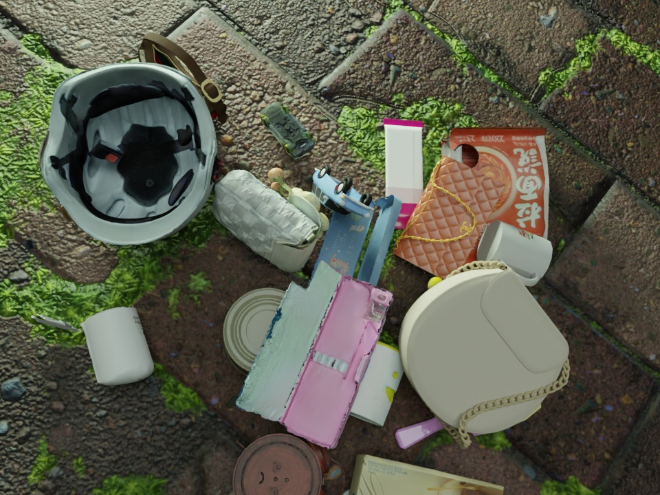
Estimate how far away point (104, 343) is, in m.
0.840
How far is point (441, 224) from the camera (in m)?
0.954
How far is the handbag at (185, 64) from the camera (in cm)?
97.6
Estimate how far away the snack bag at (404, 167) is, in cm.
104.9
